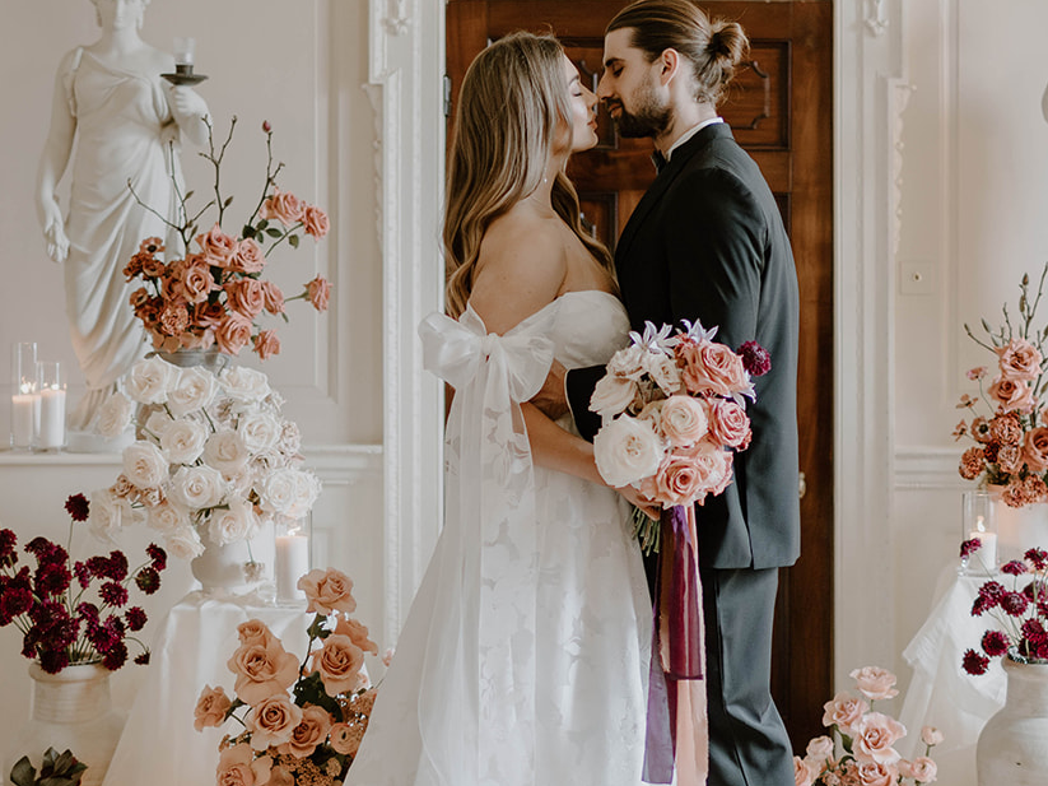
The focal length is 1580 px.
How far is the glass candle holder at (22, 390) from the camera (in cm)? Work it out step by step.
Opposite edges: (26, 342), (23, 450)
True size: about 29.9 cm
Size in the image = sqrt((26 - 23)^2 + (450 - 342)^2) = 108 px
Depth = focal length * true size / size in the image = 1580 * 29.9 / 108 = 437.4 cm
